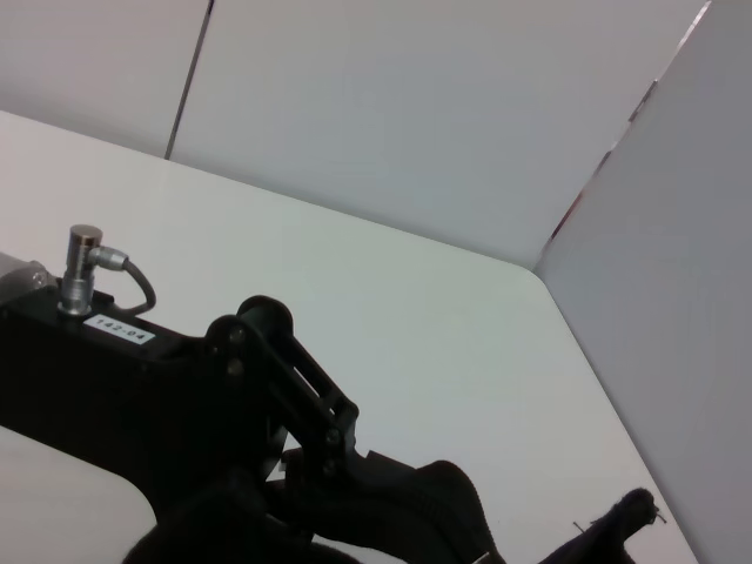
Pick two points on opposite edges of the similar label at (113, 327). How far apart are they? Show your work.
Physical size ≈ 2.3 cm
Edge pixels: (90, 318), (149, 341)
Apparent size = √((149 − 90)² + (341 − 318)²) = 63 px
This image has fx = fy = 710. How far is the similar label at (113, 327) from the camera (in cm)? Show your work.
Depth = focal length × physical size / apparent size = 710 × 2.3 / 63 = 25.9 cm
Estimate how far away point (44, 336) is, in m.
0.232
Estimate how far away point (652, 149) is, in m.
0.664
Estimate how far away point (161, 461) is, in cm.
23.2
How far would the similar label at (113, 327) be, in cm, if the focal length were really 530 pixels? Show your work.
Depth = focal length × physical size / apparent size = 530 × 2.3 / 63 = 19.3 cm
